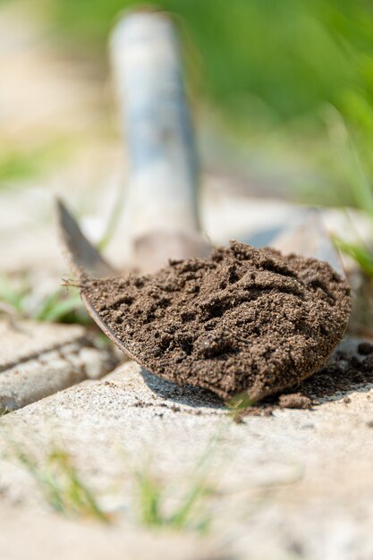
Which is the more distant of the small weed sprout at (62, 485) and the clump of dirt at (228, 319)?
The clump of dirt.
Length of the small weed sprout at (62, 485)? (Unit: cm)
2.6 cm, roughly.
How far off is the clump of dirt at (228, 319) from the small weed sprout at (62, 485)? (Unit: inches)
roughly 2.7 in
